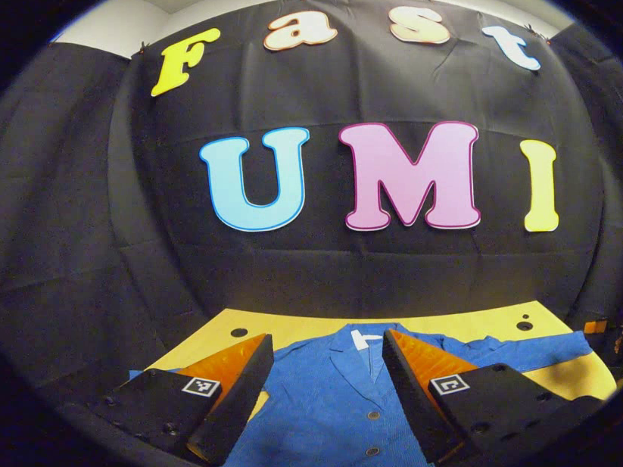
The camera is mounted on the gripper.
Any idea how far the point at (490, 141) is from the point at (228, 396)? Use a full sentence. Answer: The 3D distance between the point at (490, 141) and the point at (228, 396) comes to 71.1 centimetres.
Report the depth value at the point at (365, 256). Use a full sentence. Answer: From where the picture was taken, the point at (365, 256) is about 63.6 centimetres away.
Give me the depth of the point at (153, 109). Use a full sentence. Answer: From the viewpoint of this photo, the point at (153, 109) is 69.1 centimetres away.
I'm trying to tell which is farther from the camera, the point at (403, 372) or the point at (299, 268). Use a full sentence. Answer: Comparing the point at (299, 268) and the point at (403, 372), the more distant object is the point at (299, 268).
What is the true 3D distance from the point at (365, 256) to the point at (299, 268)? Use a full sentence. Answer: The actual distance between the point at (365, 256) and the point at (299, 268) is close to 19.9 centimetres.
Say which is nearer to the lens: the point at (169, 375) or the point at (490, 141). Use a full sentence. Answer: For the point at (169, 375) versus the point at (490, 141), closer to the camera is the point at (169, 375).
what is distance of the point at (228, 396) to the camera
Use a full sentence. Answer: Along the camera's viewing axis, the point at (228, 396) is 7.3 centimetres out.
